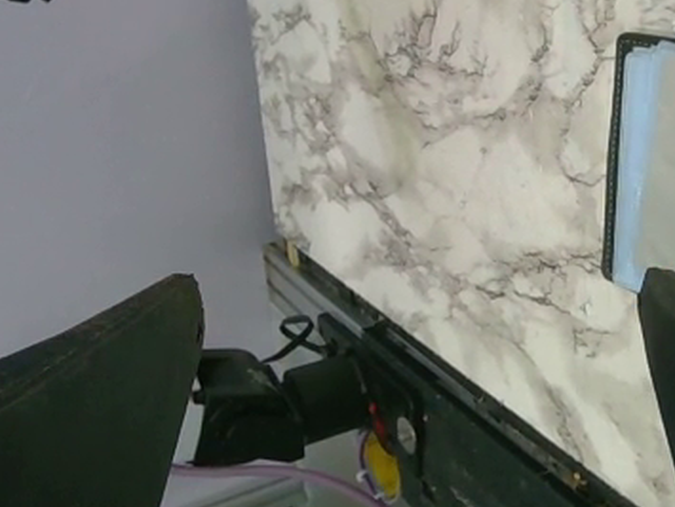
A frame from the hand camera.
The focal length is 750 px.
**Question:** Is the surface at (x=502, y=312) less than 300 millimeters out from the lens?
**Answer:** No.

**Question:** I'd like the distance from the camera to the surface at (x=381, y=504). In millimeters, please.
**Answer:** 666 millimeters.

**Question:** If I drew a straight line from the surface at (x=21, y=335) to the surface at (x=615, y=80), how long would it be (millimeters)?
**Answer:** 716 millimeters.

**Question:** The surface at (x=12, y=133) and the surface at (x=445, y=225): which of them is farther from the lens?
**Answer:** The surface at (x=12, y=133).

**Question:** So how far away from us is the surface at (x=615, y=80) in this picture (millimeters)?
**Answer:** 277 millimeters.

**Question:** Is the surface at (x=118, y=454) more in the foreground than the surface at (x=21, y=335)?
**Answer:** Yes.

